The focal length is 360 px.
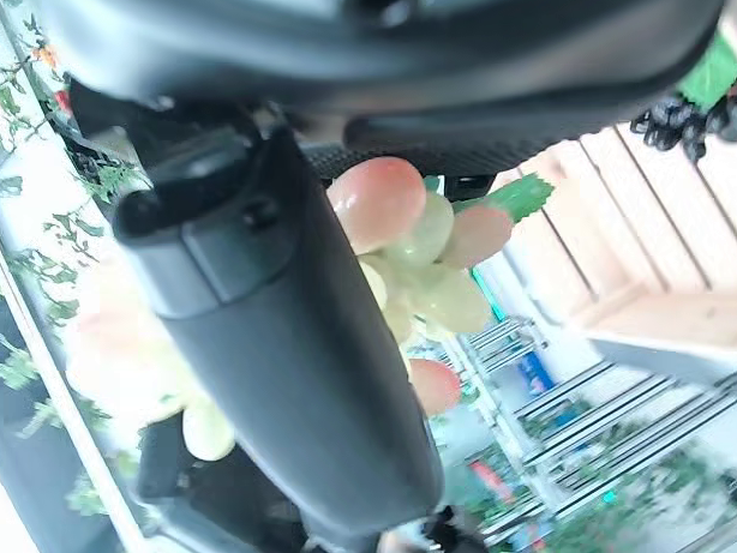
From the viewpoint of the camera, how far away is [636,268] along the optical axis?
0.57 metres

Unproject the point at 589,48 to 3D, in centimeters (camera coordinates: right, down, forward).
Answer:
(3.0, -3.1, 5.0)

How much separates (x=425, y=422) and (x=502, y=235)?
65mm

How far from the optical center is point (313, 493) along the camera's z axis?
0.08m

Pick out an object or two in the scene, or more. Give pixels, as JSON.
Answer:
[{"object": "grapes", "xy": [417, 228]}]

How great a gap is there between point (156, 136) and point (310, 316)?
37 millimetres

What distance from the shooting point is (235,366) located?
2.61 inches

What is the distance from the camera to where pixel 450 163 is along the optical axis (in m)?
0.09

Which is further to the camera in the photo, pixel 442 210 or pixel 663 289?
pixel 663 289

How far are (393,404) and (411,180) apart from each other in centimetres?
5.7

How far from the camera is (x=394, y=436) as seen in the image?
0.258 feet

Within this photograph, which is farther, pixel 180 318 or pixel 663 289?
pixel 663 289

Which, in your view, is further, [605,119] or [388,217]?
[388,217]

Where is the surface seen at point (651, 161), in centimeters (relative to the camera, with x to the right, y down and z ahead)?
(36.4, -14.8, 47.0)

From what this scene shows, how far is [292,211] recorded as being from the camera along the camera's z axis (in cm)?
6.1

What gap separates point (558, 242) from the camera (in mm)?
605

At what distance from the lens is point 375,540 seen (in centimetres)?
19.3
